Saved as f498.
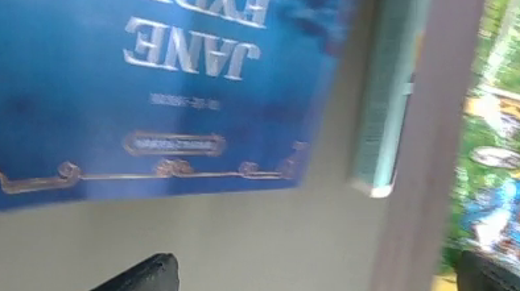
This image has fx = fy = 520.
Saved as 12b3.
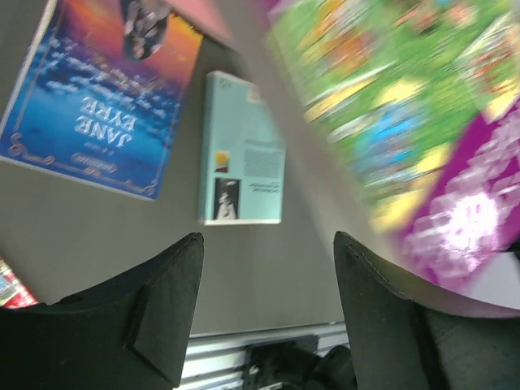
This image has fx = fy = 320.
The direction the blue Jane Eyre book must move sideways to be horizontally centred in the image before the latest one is right.
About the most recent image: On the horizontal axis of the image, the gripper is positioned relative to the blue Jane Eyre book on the right.
